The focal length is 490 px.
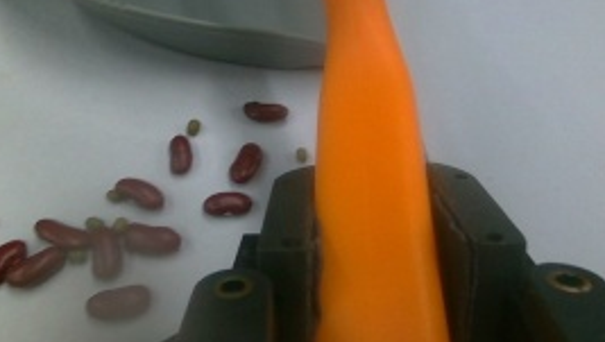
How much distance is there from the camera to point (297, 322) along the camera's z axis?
0.244 ft

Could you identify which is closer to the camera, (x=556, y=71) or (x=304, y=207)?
(x=304, y=207)

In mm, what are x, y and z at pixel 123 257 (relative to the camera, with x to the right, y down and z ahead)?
(-52, 25, 147)

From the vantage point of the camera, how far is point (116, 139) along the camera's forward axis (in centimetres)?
17.2

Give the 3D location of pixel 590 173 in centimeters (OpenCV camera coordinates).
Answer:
(10.7, 0.1, 17.7)

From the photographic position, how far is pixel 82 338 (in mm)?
134

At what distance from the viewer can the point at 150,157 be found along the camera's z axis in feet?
0.552

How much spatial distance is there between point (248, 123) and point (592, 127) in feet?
0.444

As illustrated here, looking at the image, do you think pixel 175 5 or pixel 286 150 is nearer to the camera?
pixel 286 150

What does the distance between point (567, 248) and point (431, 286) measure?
0.353 feet

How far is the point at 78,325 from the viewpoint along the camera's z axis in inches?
5.34

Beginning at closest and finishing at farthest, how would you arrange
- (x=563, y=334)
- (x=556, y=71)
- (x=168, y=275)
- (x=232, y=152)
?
(x=563, y=334), (x=168, y=275), (x=232, y=152), (x=556, y=71)

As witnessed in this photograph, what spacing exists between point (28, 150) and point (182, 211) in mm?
57

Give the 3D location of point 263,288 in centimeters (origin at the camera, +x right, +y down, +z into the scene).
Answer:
(-0.5, 1.6, 6.9)

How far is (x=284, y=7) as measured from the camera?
0.689ft

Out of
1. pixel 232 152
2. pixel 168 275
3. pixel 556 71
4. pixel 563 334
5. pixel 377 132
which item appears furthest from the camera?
pixel 556 71

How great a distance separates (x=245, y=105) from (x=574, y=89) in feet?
0.449

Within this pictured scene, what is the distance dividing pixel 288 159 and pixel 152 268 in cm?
5.7

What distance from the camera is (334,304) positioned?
7.6cm

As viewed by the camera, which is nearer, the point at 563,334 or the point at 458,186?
the point at 563,334

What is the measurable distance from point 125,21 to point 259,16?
0.054m

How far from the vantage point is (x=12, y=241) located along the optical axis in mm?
145

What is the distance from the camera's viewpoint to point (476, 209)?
0.082 metres
